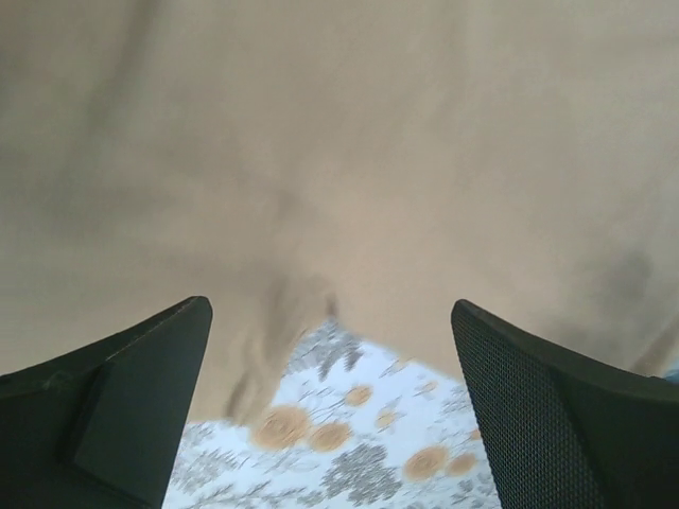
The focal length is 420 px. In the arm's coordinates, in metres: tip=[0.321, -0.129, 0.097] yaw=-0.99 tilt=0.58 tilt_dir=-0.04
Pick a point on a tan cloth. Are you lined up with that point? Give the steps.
Tan cloth: at (422, 156)
Going straight down, the gripper lands at: (275, 234)
Gap right in the picture ≈ 0.082 m
Gap up in the picture ≈ 0.036 m
Picture right, in the arm's axes = (cos(yaw), sin(yaw)) = (cos(-0.99), sin(-0.99)) = (0.549, -0.836)
Picture up, in the arm's axes = (-sin(yaw), cos(yaw)) = (0.836, 0.549)
Move = gap right × picture right + gap up × picture up = 0.082 × (0.549, -0.836) + 0.036 × (0.836, 0.549) = (0.075, -0.049) m
Goal = tip + move = (0.321, -0.129) + (0.075, -0.049) = (0.396, -0.178) m
Distance to move = √(0.075² + (-0.049)²) = 0.090 m
Lined up (within 0.02 m)? 0.090 ≥ 0.02, so no
